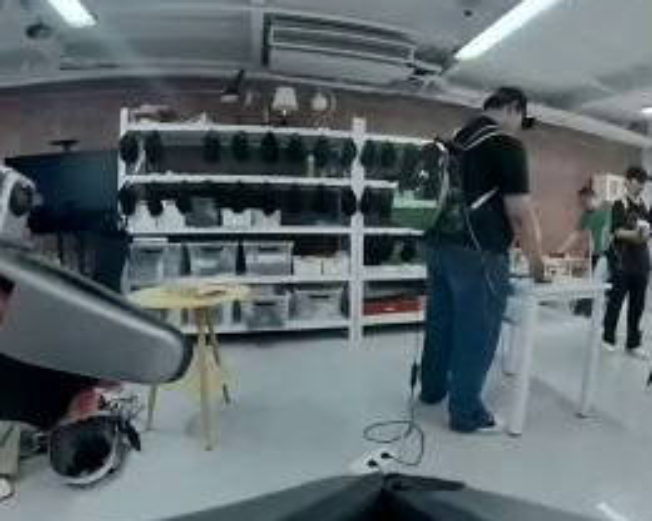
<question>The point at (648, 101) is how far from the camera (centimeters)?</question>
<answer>352.7cm.</answer>
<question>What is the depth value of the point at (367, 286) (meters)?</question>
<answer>3.716m.</answer>
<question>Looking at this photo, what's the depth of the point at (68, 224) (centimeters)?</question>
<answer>319.5cm.</answer>
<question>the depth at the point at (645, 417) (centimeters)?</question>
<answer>164.8cm.</answer>
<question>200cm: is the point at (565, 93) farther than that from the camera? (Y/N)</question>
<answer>Y.</answer>
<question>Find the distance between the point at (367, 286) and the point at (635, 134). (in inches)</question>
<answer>174.3in.</answer>
